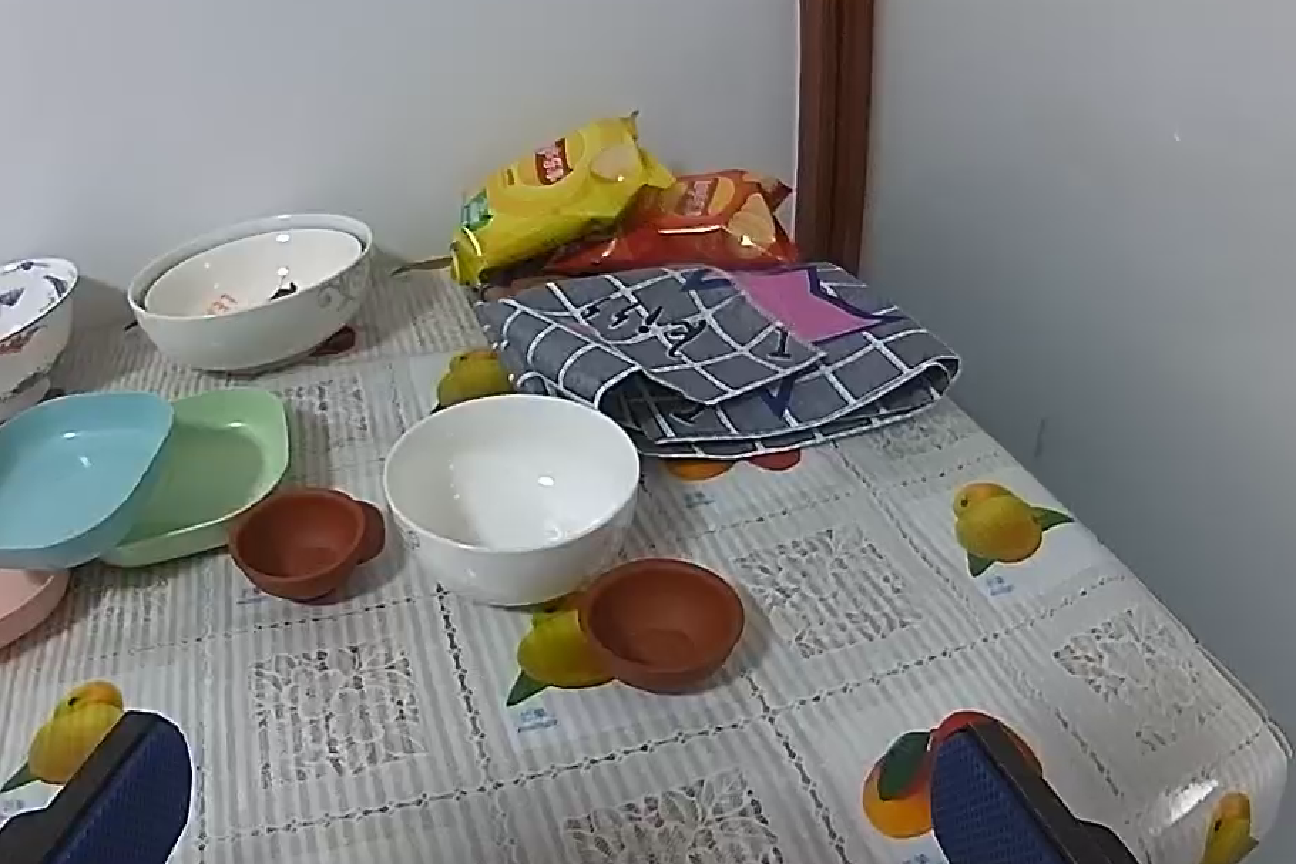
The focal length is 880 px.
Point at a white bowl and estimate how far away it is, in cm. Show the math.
Pixel: (516, 496)
Edges: (386, 500), (634, 500)
Size in the image = 634 - 386 = 248 px
Real size ~ 11.8 cm
Distance = focal length * real size / size in the image = 880 * 11.8 / 248 = 41.9 cm
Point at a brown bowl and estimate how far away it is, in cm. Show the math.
Pixel: (658, 618)
Edges: (602, 661), (725, 579)
Size in the image = sqrt((725 - 602)**2 + (661 - 579)**2) = 148 px
Real size ~ 6.7 cm
Distance = focal length * real size / size in the image = 880 * 6.7 / 148 = 39.8 cm
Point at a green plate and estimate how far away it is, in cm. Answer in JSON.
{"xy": [231, 437], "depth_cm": 54.8}
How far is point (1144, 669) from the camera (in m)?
0.36
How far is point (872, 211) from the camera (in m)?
0.80
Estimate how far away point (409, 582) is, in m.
0.44
